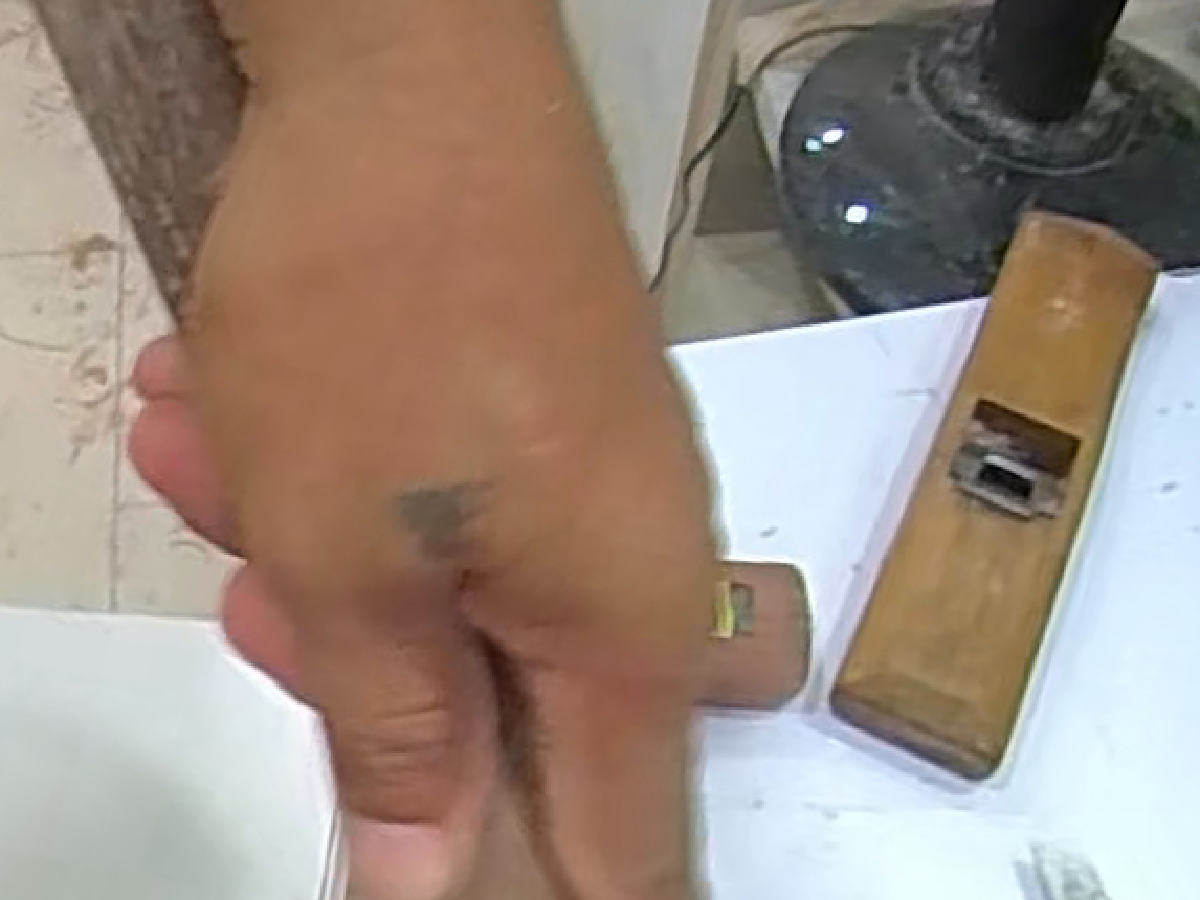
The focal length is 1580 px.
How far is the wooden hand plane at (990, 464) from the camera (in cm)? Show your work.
Opposite edges: (1104, 229), (906, 754)
Real span ≈ 20.4 cm
Span in the image = √((1104 − 906)² + (754 − 229)²) = 561 px
Distance from the camera = focal length × real span ÷ span in the image = 1580 × 20.4 ÷ 561 = 57.5 cm
